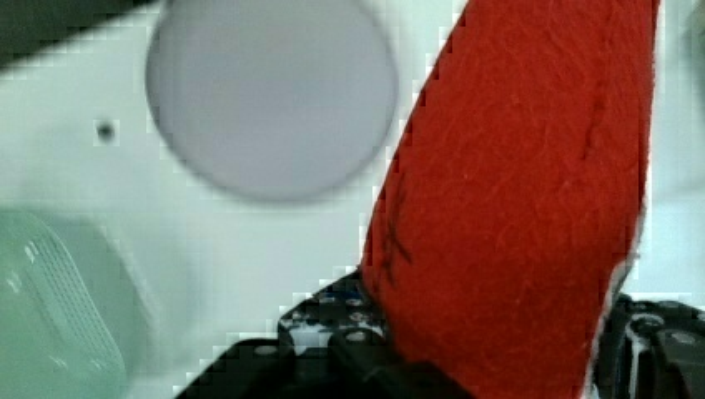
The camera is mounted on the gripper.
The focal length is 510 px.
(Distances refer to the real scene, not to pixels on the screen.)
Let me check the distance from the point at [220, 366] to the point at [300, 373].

1.6cm

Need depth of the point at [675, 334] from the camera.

10.7cm

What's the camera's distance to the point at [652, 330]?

11.2cm

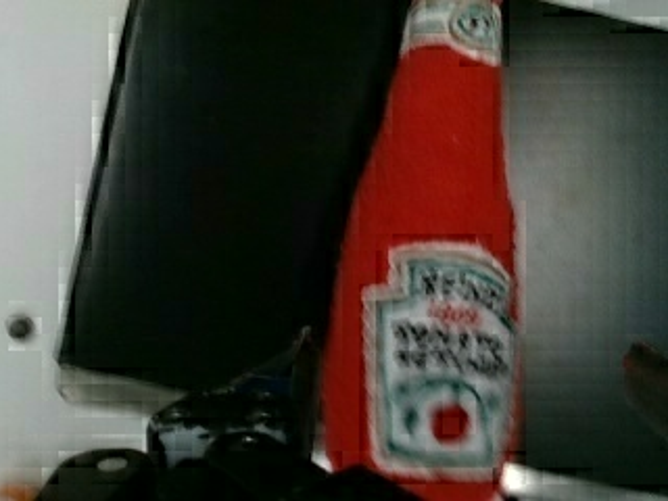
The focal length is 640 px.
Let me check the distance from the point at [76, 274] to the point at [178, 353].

6.5cm

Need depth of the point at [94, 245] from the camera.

32.7cm

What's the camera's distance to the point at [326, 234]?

32.2cm

